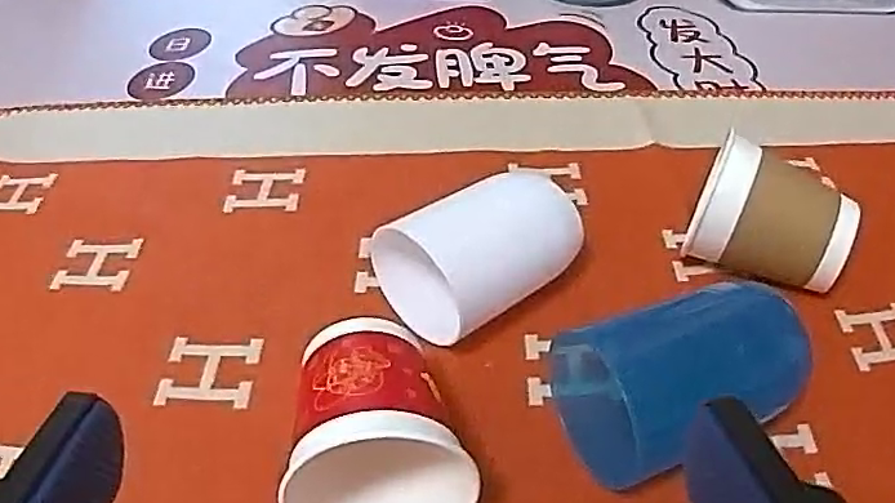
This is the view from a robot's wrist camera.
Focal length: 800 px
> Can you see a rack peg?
No.
> Where in the image do you see the red paper cup, and how far from the camera (in cm)?
<377, 437>, 25.9 centimetres
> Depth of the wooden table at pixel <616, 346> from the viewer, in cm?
This image doesn't seem to have a wooden table in it.
> Where in the image can you see a brown-sleeved cup?
<773, 214>
> Where in the image do you see the blue plastic cup, and how far from the camera (in cm)?
<680, 386>, 28.9 centimetres
> Do you know how wide the white cup at pixel <476, 257> is, in cm?
6.2 centimetres or so.
